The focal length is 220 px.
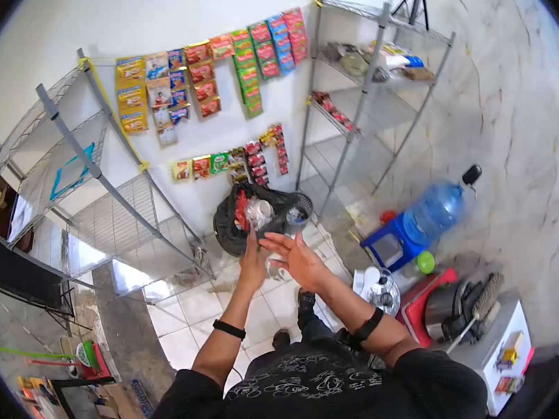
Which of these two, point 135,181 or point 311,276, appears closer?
point 311,276

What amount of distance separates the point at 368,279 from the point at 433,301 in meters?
0.442

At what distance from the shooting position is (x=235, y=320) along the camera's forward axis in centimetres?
44.6

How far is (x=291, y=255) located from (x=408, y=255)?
1121 millimetres

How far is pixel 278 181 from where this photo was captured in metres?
1.479

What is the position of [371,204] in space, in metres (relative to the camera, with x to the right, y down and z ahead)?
(0.787, -0.043, 1.721)

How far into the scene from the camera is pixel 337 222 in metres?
1.665

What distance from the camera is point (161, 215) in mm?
1083

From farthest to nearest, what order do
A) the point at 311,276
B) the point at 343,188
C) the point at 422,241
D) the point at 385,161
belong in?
the point at 343,188
the point at 385,161
the point at 422,241
the point at 311,276

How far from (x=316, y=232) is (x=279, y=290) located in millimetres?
528

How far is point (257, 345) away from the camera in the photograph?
1224 mm

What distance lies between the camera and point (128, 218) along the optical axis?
74.2 centimetres

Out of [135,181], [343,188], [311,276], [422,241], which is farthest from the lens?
[343,188]

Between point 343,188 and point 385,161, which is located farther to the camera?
point 343,188

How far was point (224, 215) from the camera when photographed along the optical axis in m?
1.065

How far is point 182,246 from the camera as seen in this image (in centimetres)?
109.9

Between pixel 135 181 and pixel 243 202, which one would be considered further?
pixel 243 202

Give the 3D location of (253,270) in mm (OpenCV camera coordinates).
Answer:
(-62, 146, 502)

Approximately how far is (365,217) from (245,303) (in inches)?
57.12

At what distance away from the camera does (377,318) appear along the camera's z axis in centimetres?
35.8

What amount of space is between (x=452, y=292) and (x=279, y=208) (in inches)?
41.45

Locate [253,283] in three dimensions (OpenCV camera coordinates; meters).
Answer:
(-0.062, 0.177, 0.489)

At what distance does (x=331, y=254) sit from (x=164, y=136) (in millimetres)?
1326
